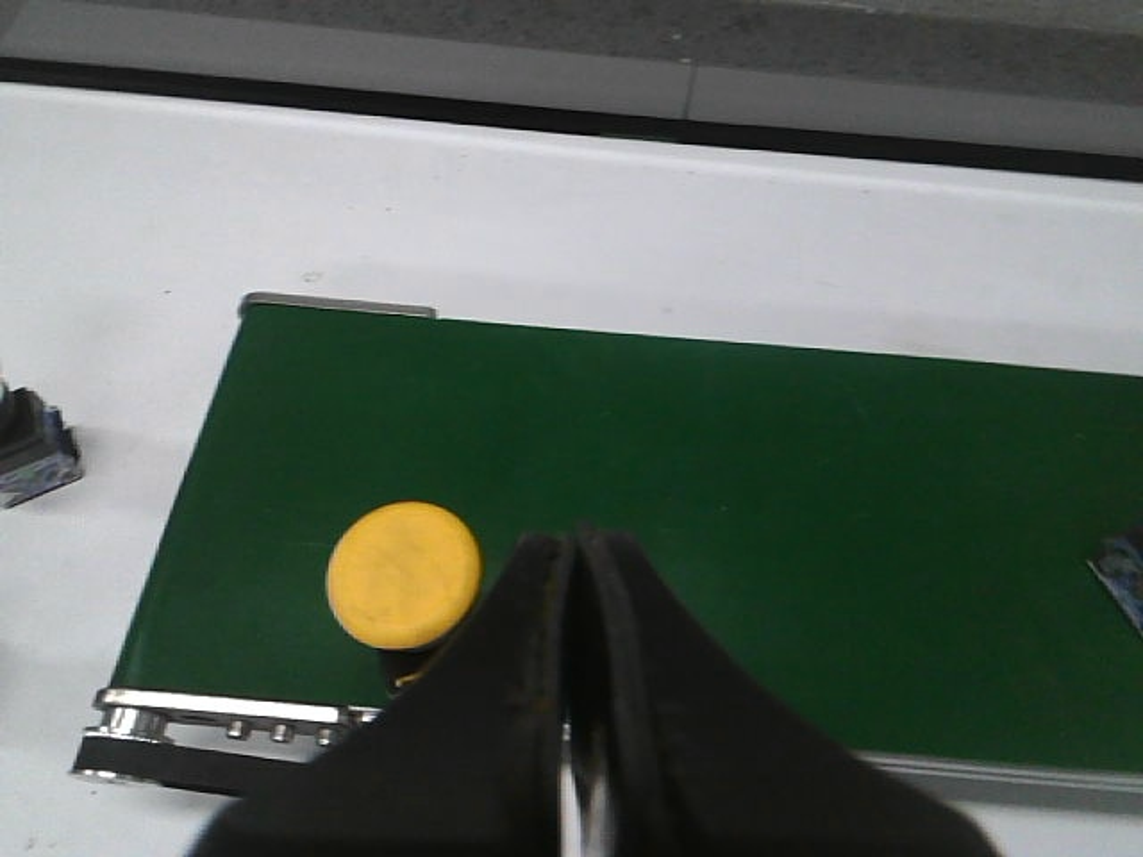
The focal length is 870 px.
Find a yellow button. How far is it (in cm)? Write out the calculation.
Position in the image: (404, 574)
Endpoints: (345, 631), (472, 532)
Span in pixels = √((472 − 345)² + (631 − 532)²) = 161 px
True span ≈ 4.1 cm
Distance from the camera = focal length × true span ÷ span in pixels = 870 × 4.1 ÷ 161 = 22.2 cm
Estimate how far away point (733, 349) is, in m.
0.340
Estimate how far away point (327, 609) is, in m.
0.288
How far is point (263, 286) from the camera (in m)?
0.439
